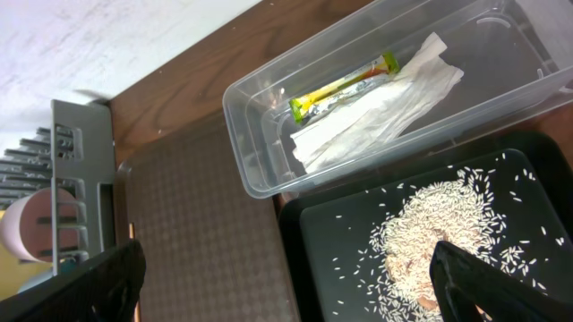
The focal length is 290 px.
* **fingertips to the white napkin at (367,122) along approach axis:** 10.1 inches
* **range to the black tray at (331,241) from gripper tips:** 10.5 inches
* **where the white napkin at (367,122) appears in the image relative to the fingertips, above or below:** above
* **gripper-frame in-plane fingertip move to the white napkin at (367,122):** 3.8 inches right; 1.2 inches down
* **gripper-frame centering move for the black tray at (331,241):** 2.2 inches right; 6.4 inches down
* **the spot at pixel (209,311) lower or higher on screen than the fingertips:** lower
